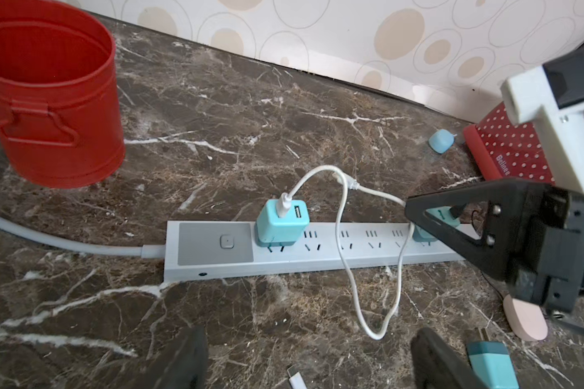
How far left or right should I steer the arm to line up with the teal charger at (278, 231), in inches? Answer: 1.0 inches left
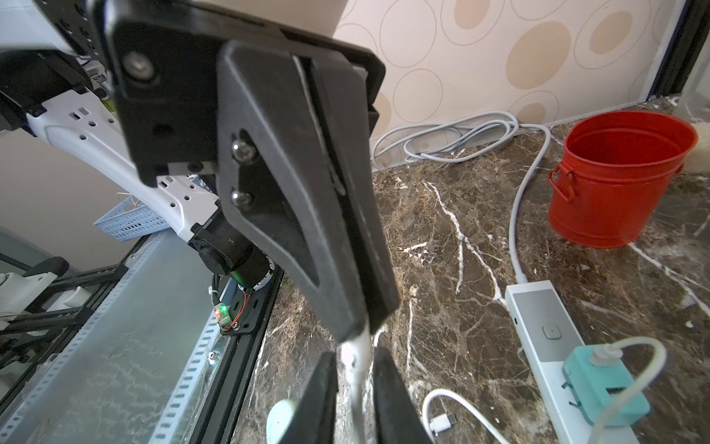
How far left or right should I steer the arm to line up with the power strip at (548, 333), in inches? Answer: 7.2 inches right
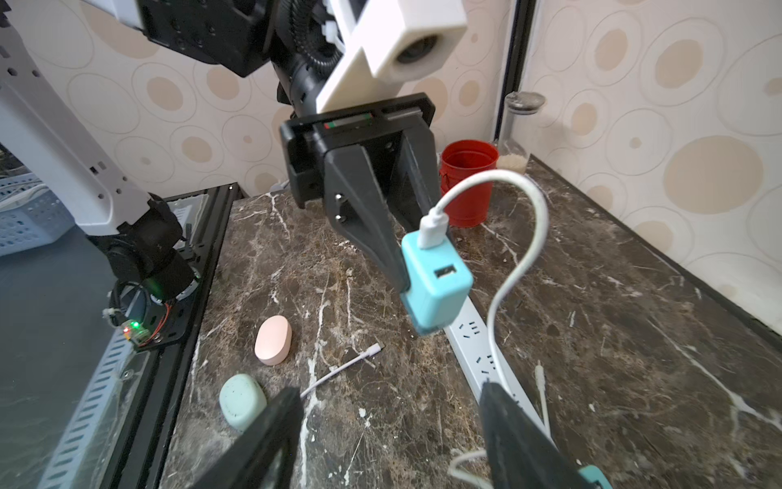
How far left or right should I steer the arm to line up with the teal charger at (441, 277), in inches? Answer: 1.0 inches right
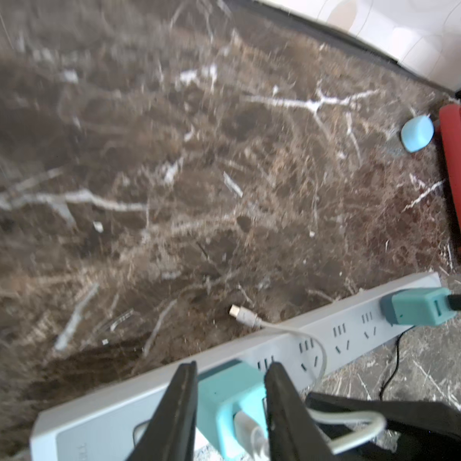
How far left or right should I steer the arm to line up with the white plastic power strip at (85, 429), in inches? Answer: 3.0 inches left
